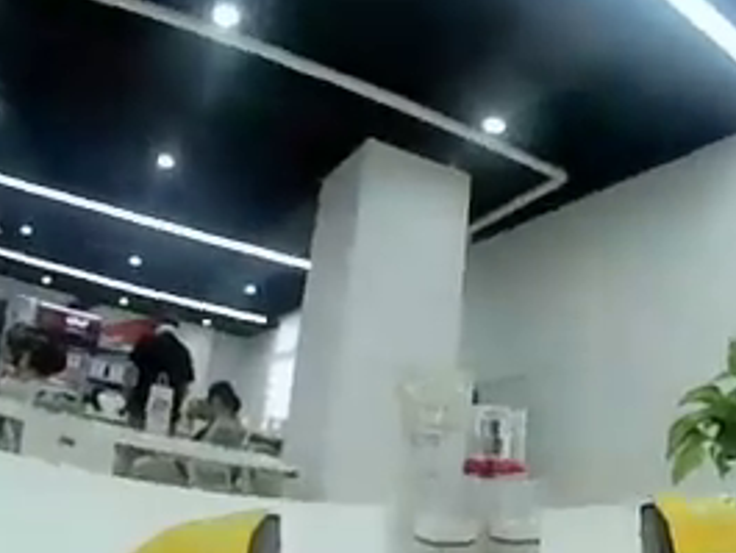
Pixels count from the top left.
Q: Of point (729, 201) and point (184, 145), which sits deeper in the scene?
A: Point (184, 145).
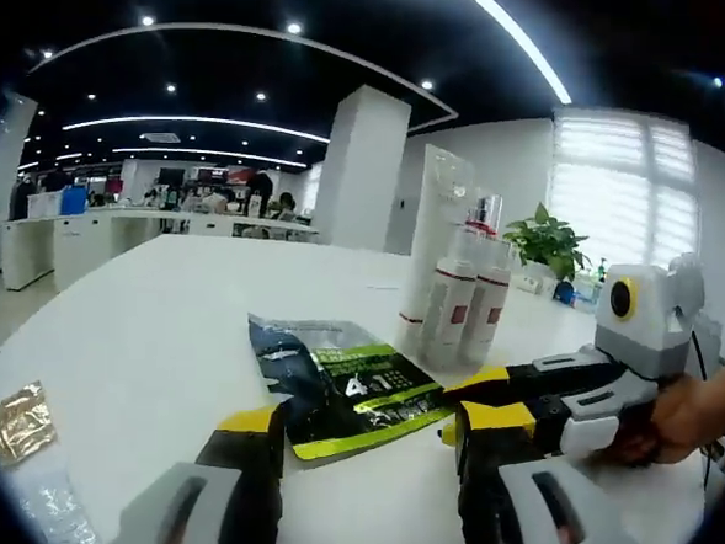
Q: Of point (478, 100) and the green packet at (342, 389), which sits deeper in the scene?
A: Point (478, 100).
